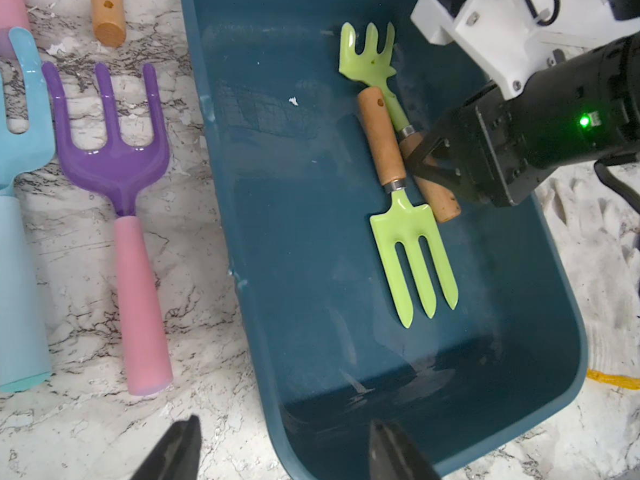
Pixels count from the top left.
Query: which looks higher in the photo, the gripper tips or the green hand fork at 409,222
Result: The green hand fork at 409,222.
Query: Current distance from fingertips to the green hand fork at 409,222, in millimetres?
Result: About 250 millimeters.
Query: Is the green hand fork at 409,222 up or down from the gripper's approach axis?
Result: Down.
